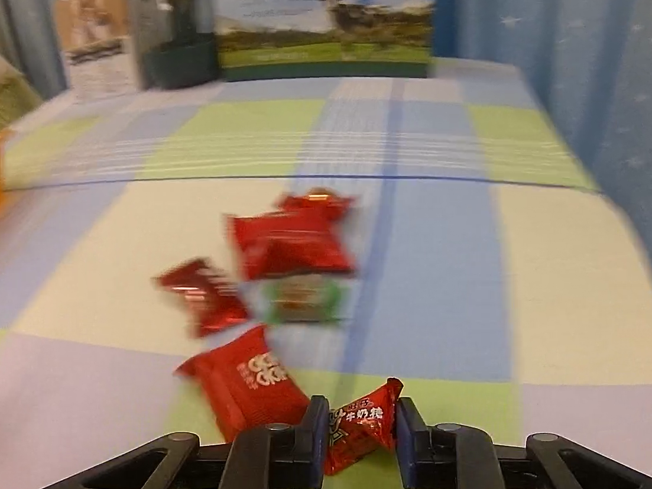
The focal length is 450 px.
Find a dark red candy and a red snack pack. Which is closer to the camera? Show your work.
Dark red candy: at (201, 295), depth: about 21.5 cm
Red snack pack: at (249, 384), depth: about 14.9 cm
Depths: 14.9 < 21.5
Answer: red snack pack
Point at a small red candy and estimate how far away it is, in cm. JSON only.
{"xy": [362, 422], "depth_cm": 13.8}
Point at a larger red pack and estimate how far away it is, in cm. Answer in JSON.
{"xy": [288, 244], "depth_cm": 22.7}
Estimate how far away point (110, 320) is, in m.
0.222
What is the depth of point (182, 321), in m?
0.222
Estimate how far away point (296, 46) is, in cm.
48.3
